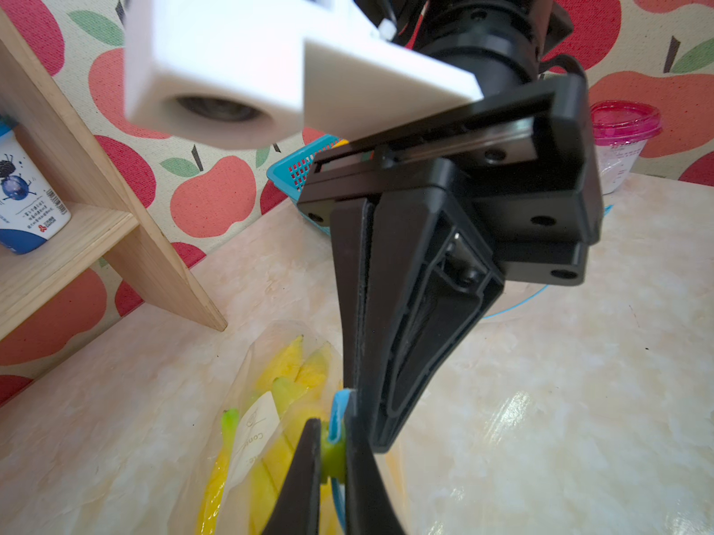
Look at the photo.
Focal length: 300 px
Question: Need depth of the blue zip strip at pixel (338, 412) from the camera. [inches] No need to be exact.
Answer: I'd say 4 in.

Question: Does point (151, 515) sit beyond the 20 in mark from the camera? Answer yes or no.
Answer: No.

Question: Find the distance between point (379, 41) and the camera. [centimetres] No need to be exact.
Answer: It's roughly 7 cm from the lens.

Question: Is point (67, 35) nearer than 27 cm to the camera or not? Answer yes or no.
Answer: No.

